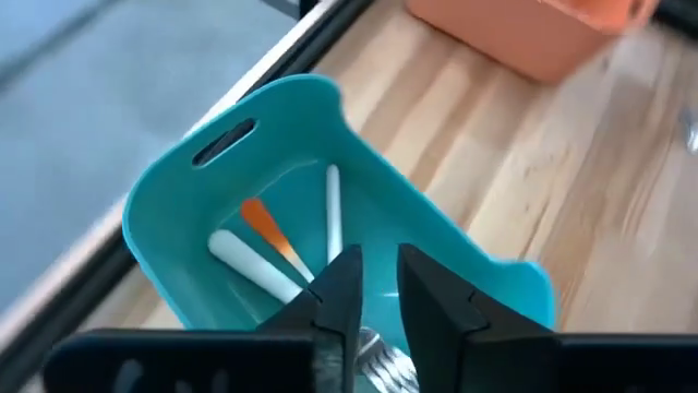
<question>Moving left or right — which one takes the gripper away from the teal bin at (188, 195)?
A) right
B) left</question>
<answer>A) right</answer>
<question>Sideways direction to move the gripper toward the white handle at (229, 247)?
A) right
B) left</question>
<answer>B) left</answer>
